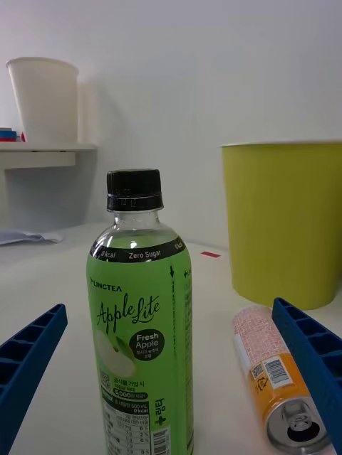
How must the bottle located at (139,280) translate in the camera frame (left/right, up/down, forward/back) to arrive where the can located at (286,411) is? Roughly is fine.
Answer: 10 cm right, 10 cm down and 5 cm forward
How must the bottle located at (139,280) translate in the camera frame (left/right, up/down, forward/back) to arrive where the white bucket located at (46,98) is? Roughly is fine.
Answer: 35 cm left, 41 cm up and 67 cm forward
Quick one: the white bucket located at (46,98) narrower than 34 cm? True or false?
Answer: true
